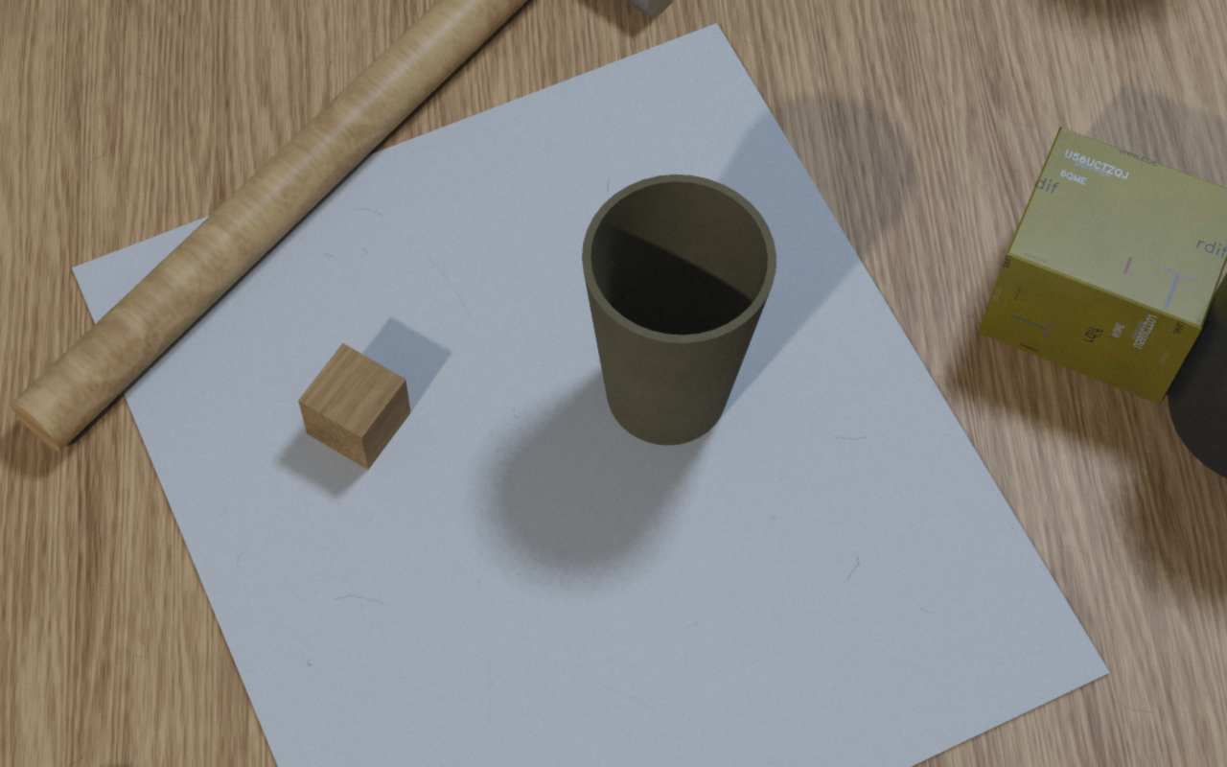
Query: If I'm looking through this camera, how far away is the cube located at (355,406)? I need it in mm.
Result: approx. 765 mm
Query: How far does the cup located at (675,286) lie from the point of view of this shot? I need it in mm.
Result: approx. 777 mm
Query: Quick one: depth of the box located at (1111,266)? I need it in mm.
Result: approx. 760 mm
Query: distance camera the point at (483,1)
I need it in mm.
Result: approx. 855 mm
